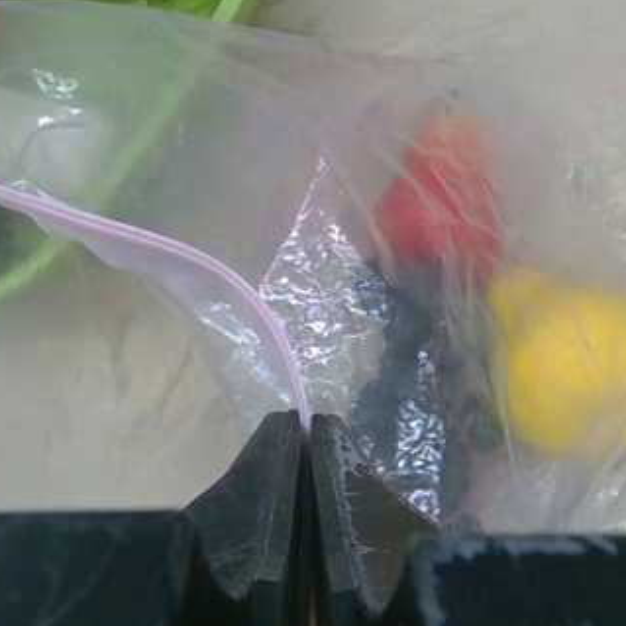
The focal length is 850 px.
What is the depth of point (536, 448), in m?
0.342
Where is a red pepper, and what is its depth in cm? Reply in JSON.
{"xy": [434, 214], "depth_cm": 38.5}
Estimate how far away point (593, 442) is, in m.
0.340
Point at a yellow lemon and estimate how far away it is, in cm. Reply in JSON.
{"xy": [583, 346], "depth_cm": 33.4}
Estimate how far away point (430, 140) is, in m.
0.410
